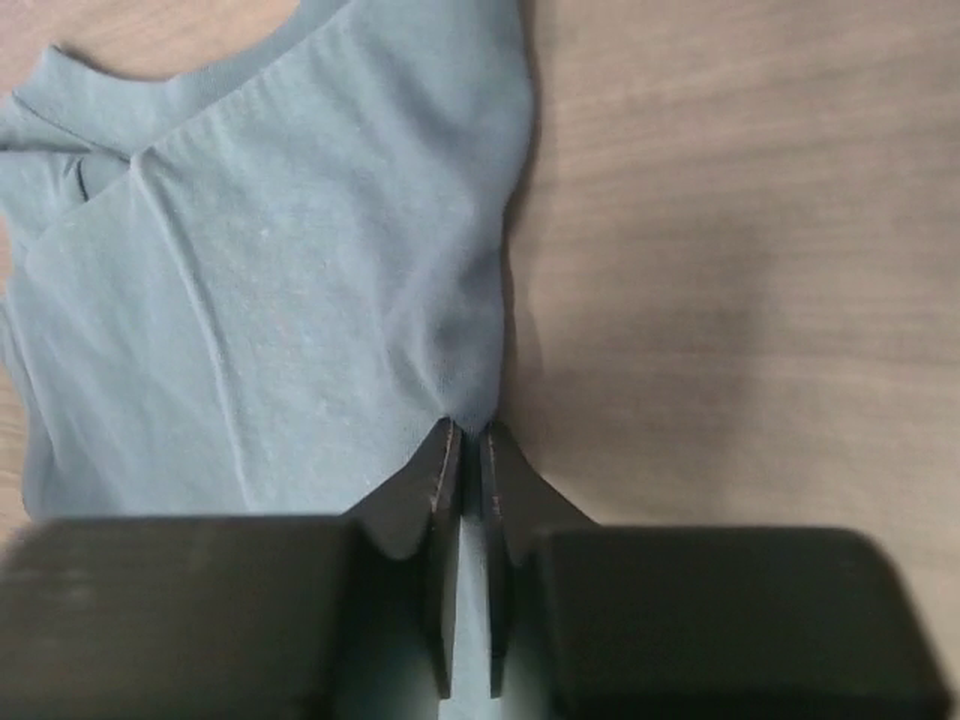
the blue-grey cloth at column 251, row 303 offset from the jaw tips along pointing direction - 4.8 centimetres.
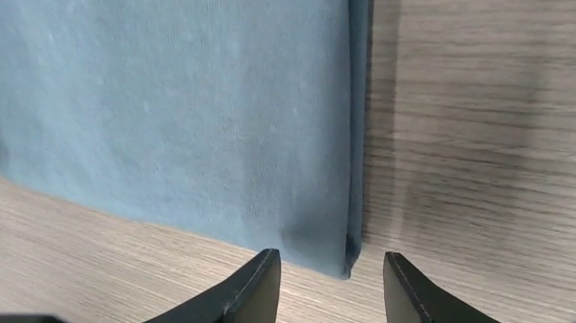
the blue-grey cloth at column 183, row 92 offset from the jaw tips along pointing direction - 6.3 centimetres.
